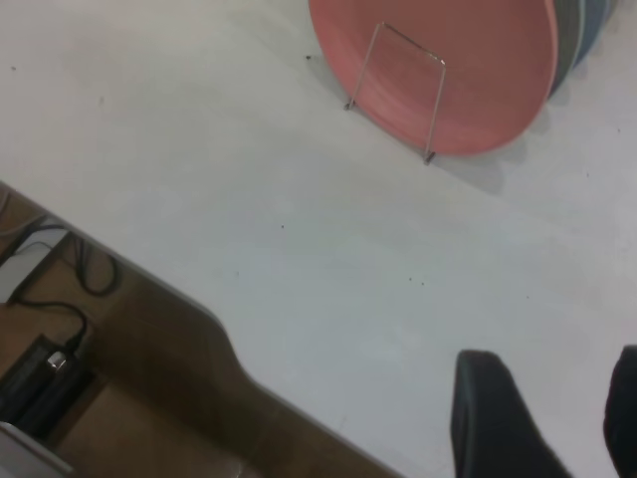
1. Give the depth of point column 134, row 187 relative to the camera. Tell me briefly.
47.3 centimeters, roughly.
2. If I'm looking through this camera, how far away is point column 421, row 412? Answer in a sentence.
The depth is 40.7 centimeters.
3. Guess how far point column 393, row 216 is from the lens. Tell me briefly.
Roughly 47.3 centimeters from the viewpoint.
4. Order point column 103, row 384 and point column 384, row 279 by distance to the camera: which is closest? Tell me briefly.
Point column 384, row 279, by the look of it.
5. How far is point column 61, row 259 from me, looking through this camera? Answer in a sentence.
It's 133.8 centimeters away.
6. Estimate depth: point column 171, row 386. Tell me briefly.
Around 122.5 centimeters.
7. Give the 3D distance separating point column 393, row 216 and point column 61, row 259. Tell me briefly.
approx 106.4 centimeters
8. Estimate the distance that separates point column 421, row 412 and point column 171, row 386. Answer in a sentence.
My estimate is 91.0 centimeters.
